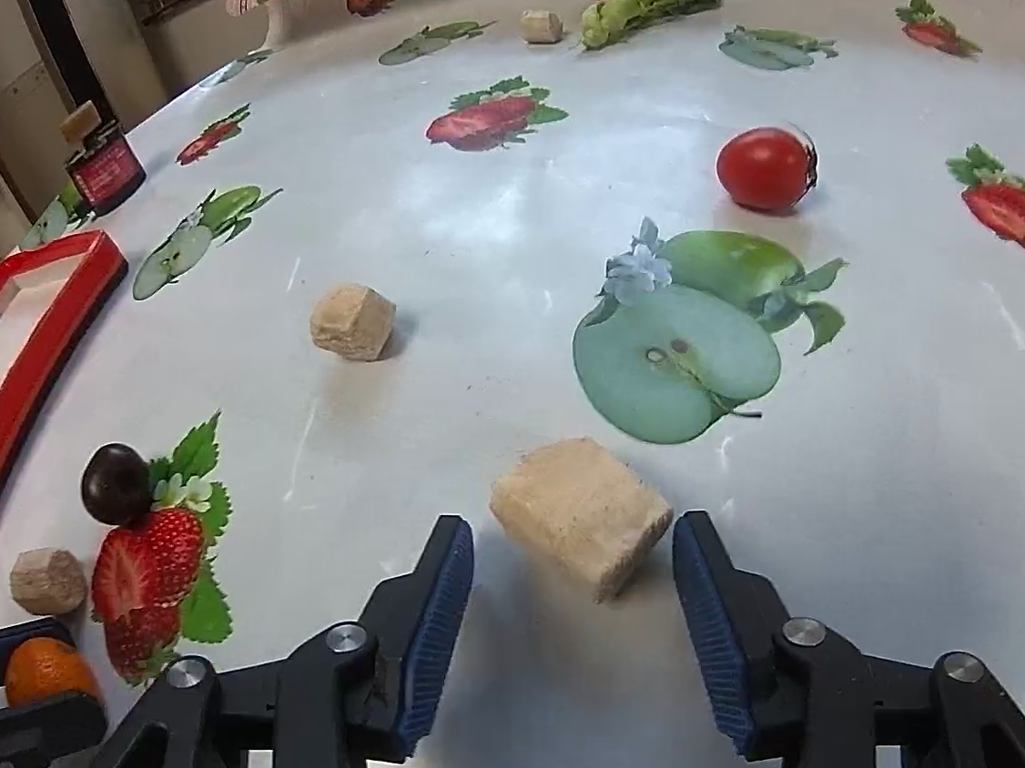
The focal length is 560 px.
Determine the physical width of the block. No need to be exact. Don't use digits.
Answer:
three centimetres
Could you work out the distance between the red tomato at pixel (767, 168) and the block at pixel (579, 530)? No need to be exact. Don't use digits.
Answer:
fourteen centimetres
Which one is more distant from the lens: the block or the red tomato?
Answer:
the red tomato
